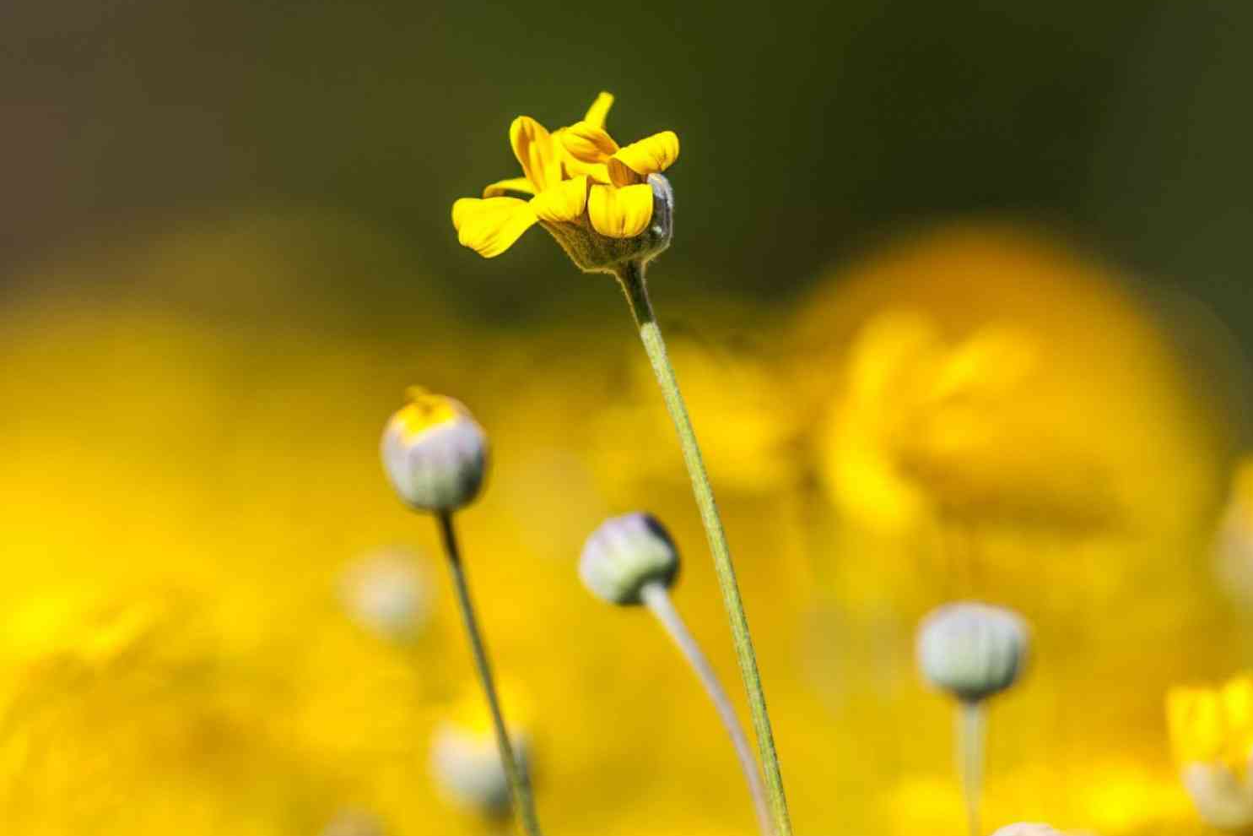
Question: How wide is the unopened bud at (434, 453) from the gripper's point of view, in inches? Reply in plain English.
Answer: 0.4 inches wide.

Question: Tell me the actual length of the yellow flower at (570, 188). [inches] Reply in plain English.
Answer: Roughly 0.8 inches at its longest.

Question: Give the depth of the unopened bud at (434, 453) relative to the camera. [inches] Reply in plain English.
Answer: It's 9.8 inches away.

